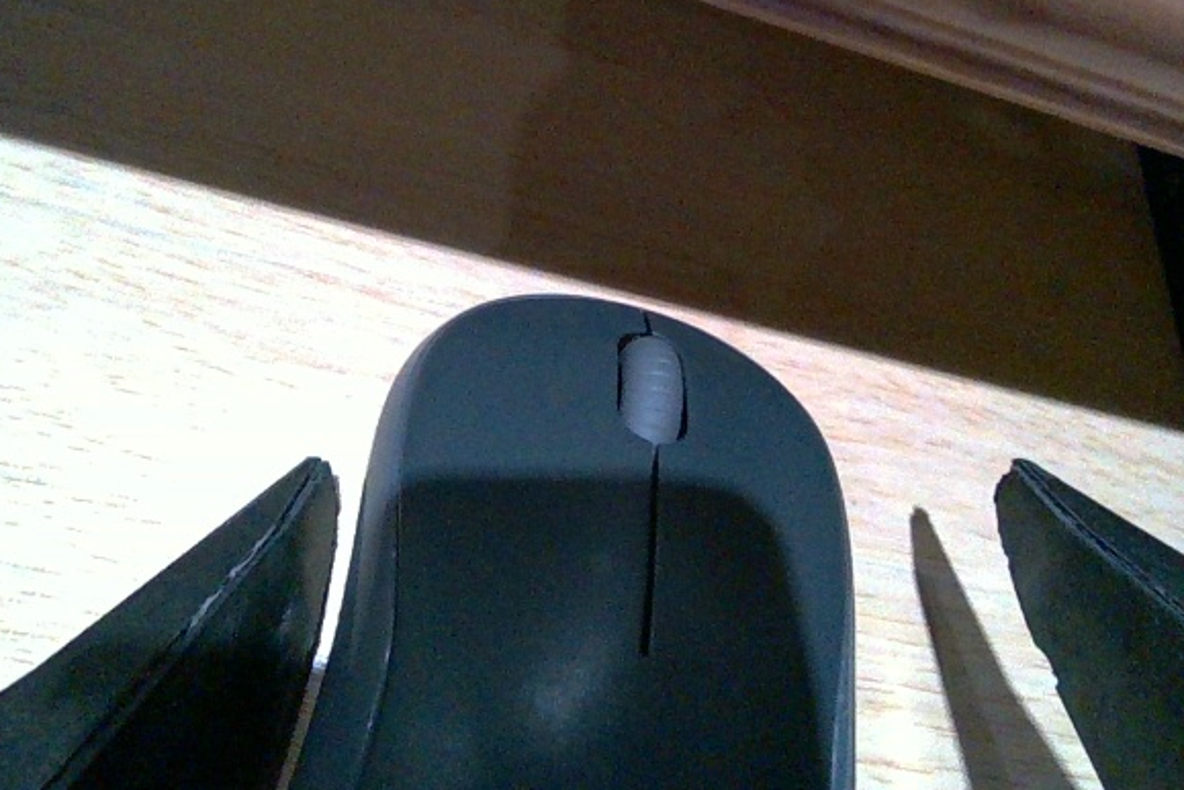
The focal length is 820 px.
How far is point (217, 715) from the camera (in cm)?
7.5
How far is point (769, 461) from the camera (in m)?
0.098
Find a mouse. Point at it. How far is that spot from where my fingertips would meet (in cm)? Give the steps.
Where the fingertips would meet: pixel (655, 496), depth ≈ 10.0 cm
Mouse: pixel (592, 590), depth ≈ 8.3 cm
Forward = object depth - fingertip depth = 8.3 - 10.0 = -1.7 cm
Right of the fingertips ≈ -0.8 cm
Down from the fingertips ≈ 0.6 cm
Straight-line distance = √(forward² + right² + down²) = √((-1.7)² + (-0.8)² + 0.6²) = 2.0 cm
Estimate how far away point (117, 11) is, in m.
0.136
